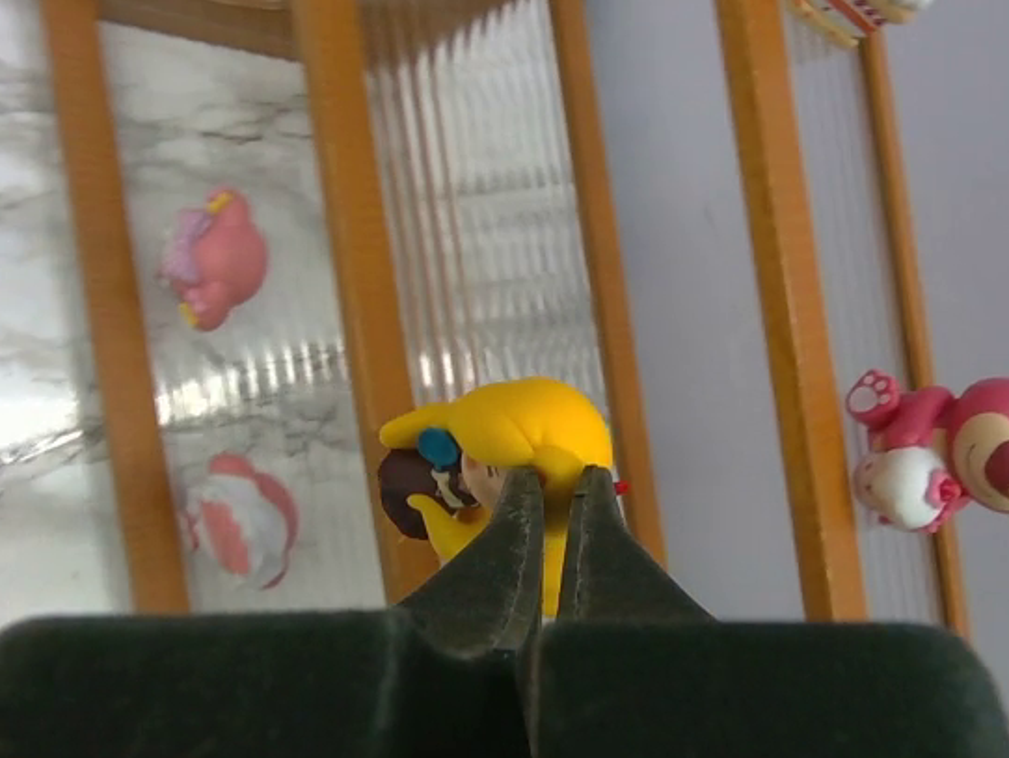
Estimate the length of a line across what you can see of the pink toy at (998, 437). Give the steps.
Actual span: about 3.4 cm
Edge pixels: (997, 510), (1000, 378)
Span in pixels = sqrt((1000 - 997)^2 + (510 - 378)^2) = 132 px
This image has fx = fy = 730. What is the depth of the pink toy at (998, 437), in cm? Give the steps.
Depth = focal length * actual span / span in pixels = 730 * 3.4 / 132 = 18.8 cm
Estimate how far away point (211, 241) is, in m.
0.292
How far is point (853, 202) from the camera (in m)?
0.229
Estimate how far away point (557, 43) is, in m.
0.337
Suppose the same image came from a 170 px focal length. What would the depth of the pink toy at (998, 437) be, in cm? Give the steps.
Depth = focal length * actual span / span in pixels = 170 * 3.4 / 132 = 4.4 cm
